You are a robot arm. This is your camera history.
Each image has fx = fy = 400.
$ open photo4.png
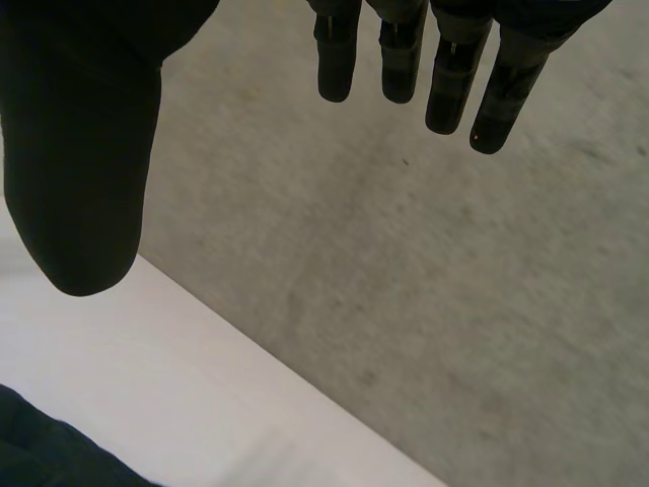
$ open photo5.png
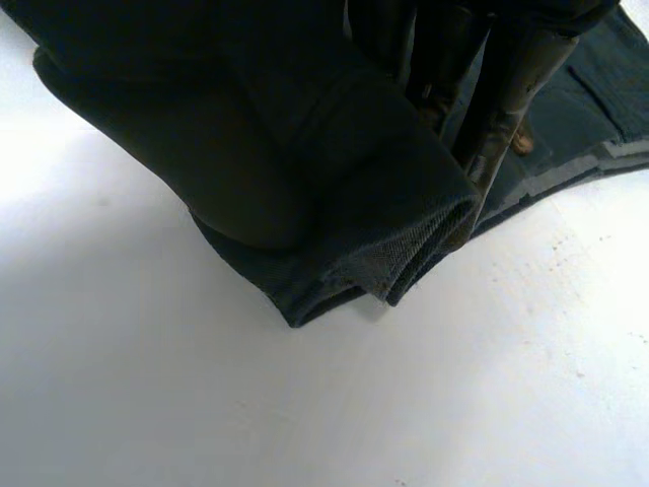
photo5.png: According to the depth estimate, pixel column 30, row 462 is 0.103 metres from the camera.
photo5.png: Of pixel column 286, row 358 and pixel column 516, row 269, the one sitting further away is pixel column 516, row 269.
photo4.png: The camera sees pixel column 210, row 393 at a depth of 0.582 metres.
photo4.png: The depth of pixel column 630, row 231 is 0.579 metres.
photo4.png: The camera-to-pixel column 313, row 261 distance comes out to 0.735 metres.
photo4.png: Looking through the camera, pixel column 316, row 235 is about 0.734 metres away.
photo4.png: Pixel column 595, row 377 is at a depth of 0.594 metres.
